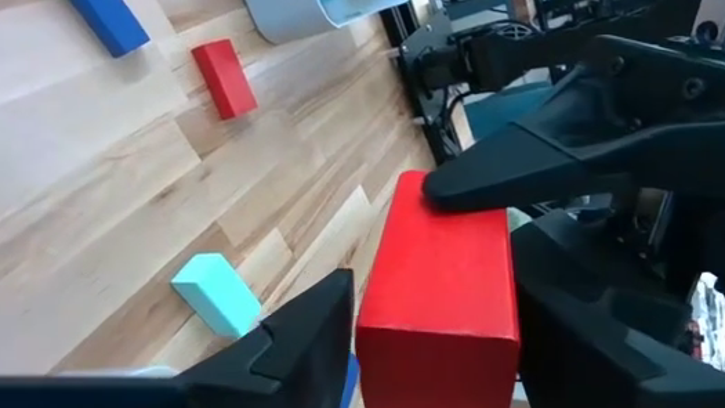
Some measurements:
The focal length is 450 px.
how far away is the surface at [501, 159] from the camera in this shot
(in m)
Approximately 0.12 metres.

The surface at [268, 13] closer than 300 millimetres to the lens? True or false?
false

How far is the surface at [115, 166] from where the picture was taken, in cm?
Around 32 centimetres.

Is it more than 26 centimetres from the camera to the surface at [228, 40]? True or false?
true

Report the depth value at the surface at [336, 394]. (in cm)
9 centimetres from the camera.

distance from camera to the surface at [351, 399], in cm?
Estimated at 48 centimetres.

